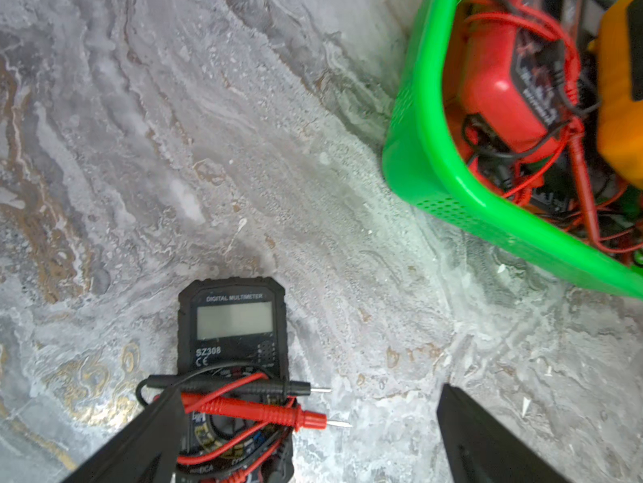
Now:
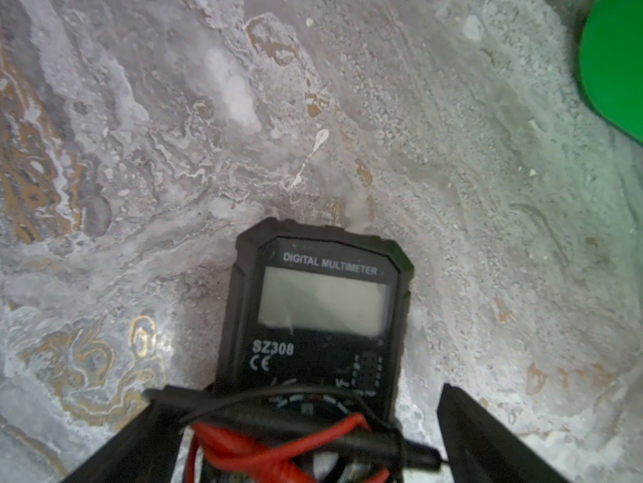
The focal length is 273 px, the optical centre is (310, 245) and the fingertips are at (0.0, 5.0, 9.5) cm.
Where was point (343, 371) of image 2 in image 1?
[252, 355]
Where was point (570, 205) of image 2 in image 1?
[395, 248]
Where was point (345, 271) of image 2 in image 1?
[244, 300]
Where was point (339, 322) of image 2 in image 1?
[245, 328]
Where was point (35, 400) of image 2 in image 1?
[51, 412]
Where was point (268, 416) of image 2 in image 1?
[207, 380]
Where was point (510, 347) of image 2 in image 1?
[373, 337]
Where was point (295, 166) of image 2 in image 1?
[227, 241]
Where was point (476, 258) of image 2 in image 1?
[344, 284]
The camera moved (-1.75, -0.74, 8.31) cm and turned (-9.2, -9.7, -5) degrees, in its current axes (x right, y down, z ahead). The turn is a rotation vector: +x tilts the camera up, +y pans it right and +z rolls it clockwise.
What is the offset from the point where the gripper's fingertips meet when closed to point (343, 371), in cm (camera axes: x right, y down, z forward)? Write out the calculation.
Same point in image 1: (252, 355)
Lens distortion: small
Without the rotation = (252, 355) rotated by (9.2, 9.7, 5) degrees = (294, 302)
Disparity in y = 302 − 371 = -69 px
Pixels from centre = 302 − 245 = 57 px
Depth = (focal length × move down − pixels from centre × move ahead) ÷ disparity = (273 × (-0.74) − 57 × 8.31) ÷ (-69) = (-202.02 − 473.67) ÷ (-69) = -675.69 ÷ (-69) = 9.8 cm
Right of the camera ≈ 1.2 cm
Down from the camera ≈ 4.2 cm
From the fingertips = (right, down, depth) − fingertips = (1.2, 4.2, 9.8) − (0.0, 5.0, 9.5) = (1.2, -0.8, 0.3) cm
Between the fingers? maybe
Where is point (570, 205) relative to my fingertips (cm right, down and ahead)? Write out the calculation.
Same point in image 1: (395, 248)
Lens distortion: small
Without the rotation = (395, 248) rotated by (9.2, 9.7, 5) degrees = (452, 213)
Disparity in x = 452 − 570 = -118 px
Pixels from centre = 452 − 310 = 142 px
Depth = (focal length × move right − pixels from centre × move ahead) ÷ disparity = (273 × (-1.75) − 142 × 8.31) ÷ (-118) = (-477.75 − 1180.02) ÷ (-118) = -1657.77 ÷ (-118) = 14.0 cm
Right of the camera ≈ 13.3 cm
Down from the camera ≈ -1.9 cm
From the fingertips = (right, down, depth) − fingertips = (13.3, -1.9, 14.0) − (0.0, 5.0, 9.5) = (13.3, -6.9, 4.5) cm
Between the fingers? no
